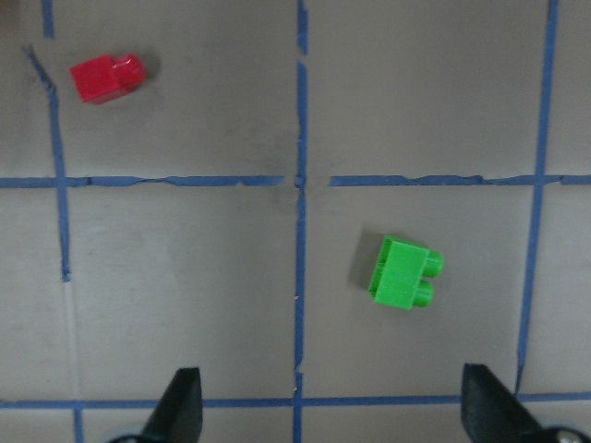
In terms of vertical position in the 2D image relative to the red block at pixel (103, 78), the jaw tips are further down.
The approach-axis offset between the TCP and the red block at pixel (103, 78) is 238 millimetres.
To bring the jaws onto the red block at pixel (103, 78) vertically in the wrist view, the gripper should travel 159 millimetres up.
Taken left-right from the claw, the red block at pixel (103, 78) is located 184 millimetres to the left.
